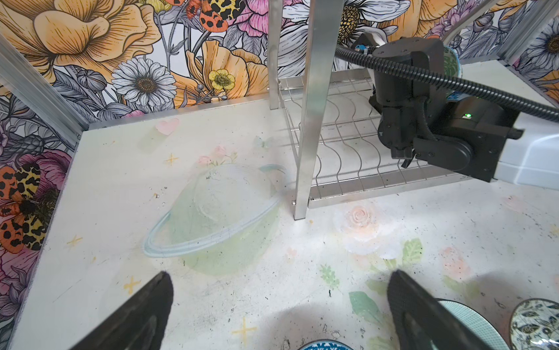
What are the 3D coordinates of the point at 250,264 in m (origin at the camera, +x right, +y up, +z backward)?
(-0.046, -0.132, -0.367)

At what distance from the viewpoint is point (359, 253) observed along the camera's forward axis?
37.2cm

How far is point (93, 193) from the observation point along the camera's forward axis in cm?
43.4

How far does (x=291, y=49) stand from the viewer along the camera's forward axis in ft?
1.66

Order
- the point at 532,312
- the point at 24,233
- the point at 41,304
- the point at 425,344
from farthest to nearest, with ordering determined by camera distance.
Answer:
the point at 24,233, the point at 41,304, the point at 532,312, the point at 425,344

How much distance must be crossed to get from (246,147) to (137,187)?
0.22 metres

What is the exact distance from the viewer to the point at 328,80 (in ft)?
0.58

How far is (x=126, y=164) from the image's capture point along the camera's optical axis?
0.47 meters

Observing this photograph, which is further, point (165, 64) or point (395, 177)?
point (165, 64)

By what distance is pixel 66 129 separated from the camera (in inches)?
20.11

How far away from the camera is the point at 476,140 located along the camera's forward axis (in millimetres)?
210

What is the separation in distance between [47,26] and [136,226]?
14.27 inches

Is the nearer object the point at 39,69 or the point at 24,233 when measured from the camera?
the point at 24,233

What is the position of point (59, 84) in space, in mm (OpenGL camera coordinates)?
(-461, 178, -461)

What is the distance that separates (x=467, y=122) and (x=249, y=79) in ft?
1.50

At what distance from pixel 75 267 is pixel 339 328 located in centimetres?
41.5

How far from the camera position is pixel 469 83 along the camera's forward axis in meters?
0.20

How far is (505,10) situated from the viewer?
1.799 feet

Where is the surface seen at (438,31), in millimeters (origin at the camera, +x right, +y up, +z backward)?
(414, 349, -555)

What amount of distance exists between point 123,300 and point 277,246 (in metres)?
0.24

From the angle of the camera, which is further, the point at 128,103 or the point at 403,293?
the point at 128,103

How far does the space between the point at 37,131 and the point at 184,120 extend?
27.8 centimetres

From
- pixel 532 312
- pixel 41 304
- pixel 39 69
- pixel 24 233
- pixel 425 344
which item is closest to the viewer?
pixel 425 344
